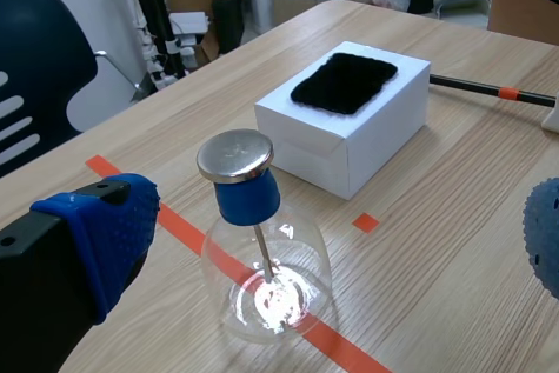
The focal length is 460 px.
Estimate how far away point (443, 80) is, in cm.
56.4
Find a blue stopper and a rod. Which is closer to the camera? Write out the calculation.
Blue stopper: at (250, 202), depth ≈ 28.3 cm
Rod: at (513, 94), depth ≈ 51.0 cm
Comparison: 28.3 < 51.0
Answer: blue stopper
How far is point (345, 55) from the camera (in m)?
0.49
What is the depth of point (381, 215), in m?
0.44
